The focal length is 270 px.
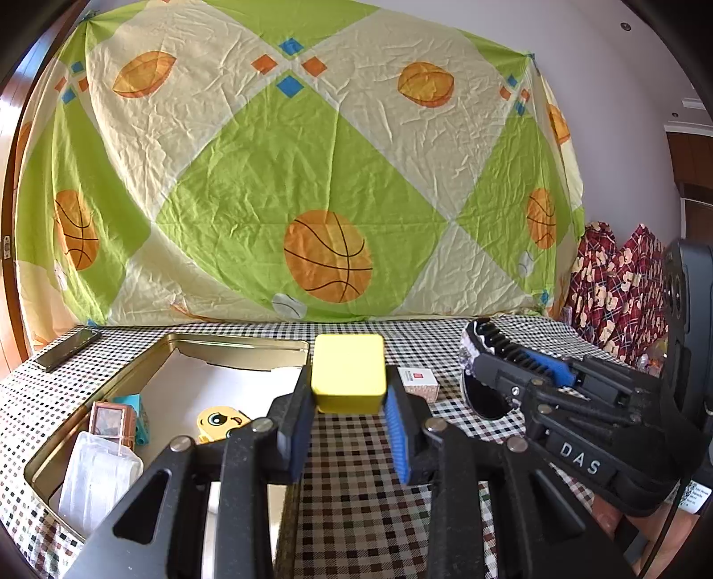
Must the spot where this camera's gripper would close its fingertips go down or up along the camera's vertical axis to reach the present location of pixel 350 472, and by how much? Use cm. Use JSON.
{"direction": "down", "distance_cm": 10.0}

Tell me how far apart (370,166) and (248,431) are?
447mm

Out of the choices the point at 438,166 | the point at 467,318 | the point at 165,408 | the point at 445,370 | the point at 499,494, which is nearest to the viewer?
the point at 499,494

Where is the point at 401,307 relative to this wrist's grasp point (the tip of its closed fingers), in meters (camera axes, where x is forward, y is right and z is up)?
(0.384, 0.102, 0.029)

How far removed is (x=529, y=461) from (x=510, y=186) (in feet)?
2.061

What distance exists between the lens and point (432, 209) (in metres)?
0.469

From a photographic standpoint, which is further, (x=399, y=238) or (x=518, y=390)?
(x=399, y=238)

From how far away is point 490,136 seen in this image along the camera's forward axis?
455 mm

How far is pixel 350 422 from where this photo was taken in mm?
252

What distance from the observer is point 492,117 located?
0.444m

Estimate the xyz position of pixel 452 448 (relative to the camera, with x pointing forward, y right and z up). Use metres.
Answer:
(0.066, 0.030, -0.041)

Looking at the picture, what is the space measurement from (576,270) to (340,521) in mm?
908

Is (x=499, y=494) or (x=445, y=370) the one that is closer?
(x=499, y=494)

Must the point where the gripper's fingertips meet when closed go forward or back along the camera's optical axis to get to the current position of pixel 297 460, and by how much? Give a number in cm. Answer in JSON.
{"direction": "back", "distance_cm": 6.0}

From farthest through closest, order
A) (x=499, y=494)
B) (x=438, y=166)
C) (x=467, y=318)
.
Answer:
(x=467, y=318) → (x=438, y=166) → (x=499, y=494)

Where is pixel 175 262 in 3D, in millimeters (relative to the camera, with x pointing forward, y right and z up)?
(402, -301, 72)

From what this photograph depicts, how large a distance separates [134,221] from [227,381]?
0.340 metres

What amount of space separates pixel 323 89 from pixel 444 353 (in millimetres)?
491

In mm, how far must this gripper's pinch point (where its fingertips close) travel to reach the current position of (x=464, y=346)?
87

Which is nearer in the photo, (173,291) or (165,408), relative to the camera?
(165,408)

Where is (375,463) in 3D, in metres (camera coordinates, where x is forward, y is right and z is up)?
(0.200, 0.023, -0.134)

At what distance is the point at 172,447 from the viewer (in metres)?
0.062

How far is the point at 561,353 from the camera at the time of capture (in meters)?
0.400

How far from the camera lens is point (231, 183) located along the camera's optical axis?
1.224ft

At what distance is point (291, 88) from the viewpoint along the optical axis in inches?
13.61

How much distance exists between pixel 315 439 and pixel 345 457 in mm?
34

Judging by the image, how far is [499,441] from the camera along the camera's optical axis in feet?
0.709
